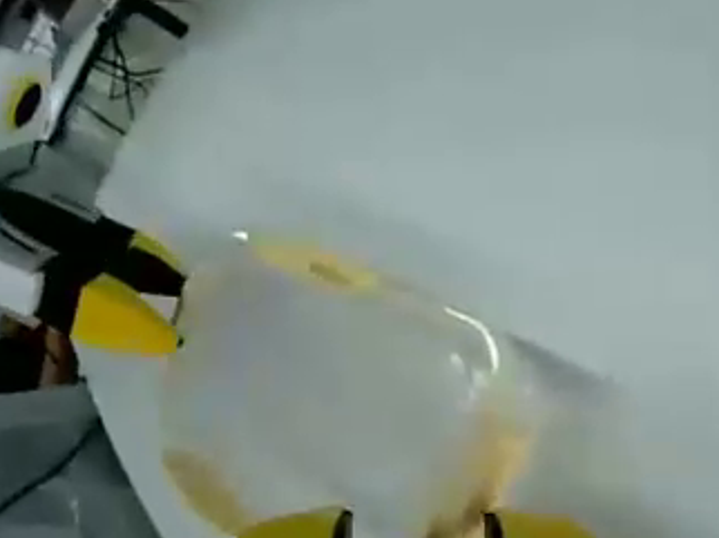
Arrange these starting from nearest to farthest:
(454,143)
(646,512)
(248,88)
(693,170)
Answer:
(646,512), (693,170), (454,143), (248,88)

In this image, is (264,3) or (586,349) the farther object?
(264,3)

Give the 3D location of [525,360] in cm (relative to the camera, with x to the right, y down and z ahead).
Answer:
(6.8, 3.7, 18.3)

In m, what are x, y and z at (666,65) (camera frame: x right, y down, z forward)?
(0.144, -0.103, 0.179)

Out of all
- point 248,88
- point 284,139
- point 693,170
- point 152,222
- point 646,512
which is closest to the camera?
point 646,512

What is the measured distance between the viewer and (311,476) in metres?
0.230

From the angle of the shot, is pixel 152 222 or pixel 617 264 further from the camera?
pixel 152 222

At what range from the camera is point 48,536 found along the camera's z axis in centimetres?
31.8

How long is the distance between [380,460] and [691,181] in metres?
0.187

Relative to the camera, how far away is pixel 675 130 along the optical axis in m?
0.168

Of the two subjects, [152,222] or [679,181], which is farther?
[152,222]

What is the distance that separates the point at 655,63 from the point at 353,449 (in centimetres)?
24.4

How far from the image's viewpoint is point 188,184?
44.6 centimetres

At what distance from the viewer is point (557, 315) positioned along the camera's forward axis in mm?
180

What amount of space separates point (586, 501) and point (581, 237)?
0.354 feet

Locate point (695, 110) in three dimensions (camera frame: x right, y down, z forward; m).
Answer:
(0.147, -0.075, 0.164)

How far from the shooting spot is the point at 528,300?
191mm

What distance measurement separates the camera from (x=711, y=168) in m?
0.154

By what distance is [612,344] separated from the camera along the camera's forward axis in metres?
0.162

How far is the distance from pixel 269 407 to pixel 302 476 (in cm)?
4.7

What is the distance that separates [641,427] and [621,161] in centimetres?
11.4

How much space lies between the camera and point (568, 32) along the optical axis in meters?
0.221

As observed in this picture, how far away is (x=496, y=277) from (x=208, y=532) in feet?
0.827
